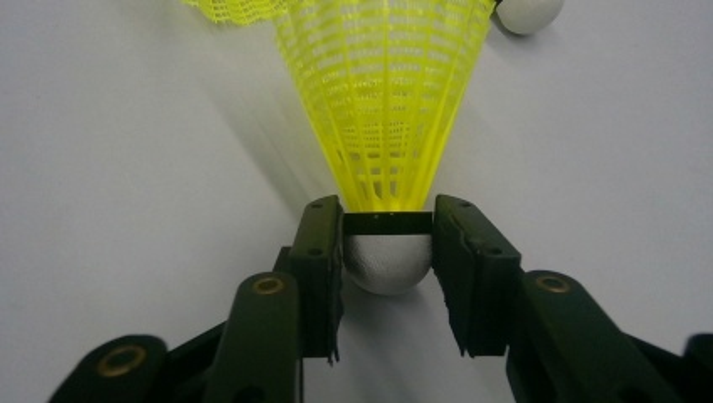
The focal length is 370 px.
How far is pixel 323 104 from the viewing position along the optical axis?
8.6 centimetres

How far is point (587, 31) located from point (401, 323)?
0.170 m

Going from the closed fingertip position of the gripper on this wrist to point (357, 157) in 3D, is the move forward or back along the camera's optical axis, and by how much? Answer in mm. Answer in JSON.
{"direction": "back", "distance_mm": 25}

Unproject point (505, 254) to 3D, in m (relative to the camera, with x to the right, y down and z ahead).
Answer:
(0.028, 0.010, 0.068)

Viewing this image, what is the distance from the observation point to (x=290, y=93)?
0.137m

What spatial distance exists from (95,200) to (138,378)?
0.086 meters

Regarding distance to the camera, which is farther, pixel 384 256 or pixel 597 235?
pixel 597 235

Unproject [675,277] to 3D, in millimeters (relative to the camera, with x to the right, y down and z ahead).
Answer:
(121, 29, 137)

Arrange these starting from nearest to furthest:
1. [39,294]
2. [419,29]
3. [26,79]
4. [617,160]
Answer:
[419,29], [39,294], [26,79], [617,160]

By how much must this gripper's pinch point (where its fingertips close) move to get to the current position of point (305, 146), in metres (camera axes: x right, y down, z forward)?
(-0.027, -0.026, 0.018)

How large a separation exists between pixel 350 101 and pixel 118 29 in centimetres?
10.8

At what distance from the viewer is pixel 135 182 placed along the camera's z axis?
0.380 feet

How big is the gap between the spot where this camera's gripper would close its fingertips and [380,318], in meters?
0.030

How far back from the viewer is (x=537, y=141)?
0.488 ft

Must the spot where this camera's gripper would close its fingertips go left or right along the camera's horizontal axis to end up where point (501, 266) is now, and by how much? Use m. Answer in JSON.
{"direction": "right", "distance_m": 0.018}

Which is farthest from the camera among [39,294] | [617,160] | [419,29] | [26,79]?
[617,160]

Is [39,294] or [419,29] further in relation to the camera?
[39,294]

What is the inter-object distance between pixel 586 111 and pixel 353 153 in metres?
0.127

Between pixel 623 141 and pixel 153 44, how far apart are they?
0.194 metres

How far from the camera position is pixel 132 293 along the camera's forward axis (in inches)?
4.13

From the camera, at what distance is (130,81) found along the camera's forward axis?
12.7 cm

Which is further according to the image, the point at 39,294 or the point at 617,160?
the point at 617,160

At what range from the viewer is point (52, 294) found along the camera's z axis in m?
0.101

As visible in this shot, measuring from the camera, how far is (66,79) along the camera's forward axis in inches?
4.87

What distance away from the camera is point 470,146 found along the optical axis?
0.466ft

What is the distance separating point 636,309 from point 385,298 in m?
0.092

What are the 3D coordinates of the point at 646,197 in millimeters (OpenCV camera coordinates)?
(119, -2, 148)
